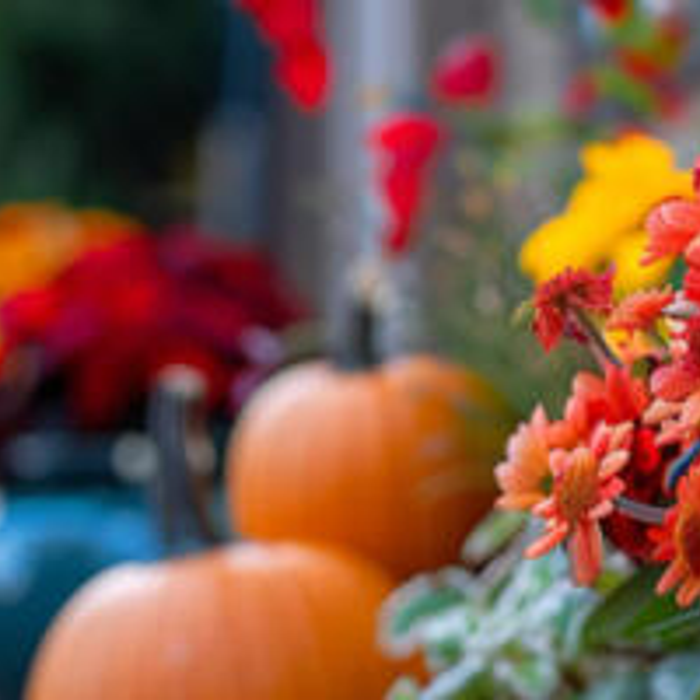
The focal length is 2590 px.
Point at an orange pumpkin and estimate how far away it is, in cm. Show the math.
Position in the image: (369, 460)
Edge pixels: (229, 467), (498, 449)
Apparent size = √((498 - 229)² + (467 - 449)²) = 270 px
Physical size ≈ 16.5 cm
Depth = focal length · physical size / apparent size = 2590 · 16.5 / 270 = 158.3 cm
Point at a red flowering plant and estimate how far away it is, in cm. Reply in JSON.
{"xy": [127, 334], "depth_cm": 189.1}
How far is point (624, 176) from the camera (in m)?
1.224
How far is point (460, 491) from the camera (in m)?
1.566
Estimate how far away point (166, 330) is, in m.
1.916
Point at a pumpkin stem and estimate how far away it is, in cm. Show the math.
Position in the image: (183, 460)
Edge pixels: (176, 365), (187, 547)
Apparent size = √((187 - 176)² + (547 - 365)²) = 182 px
Physical size ≈ 10.1 cm
Depth = focal length · physical size / apparent size = 2590 · 10.1 / 182 = 143.7 cm
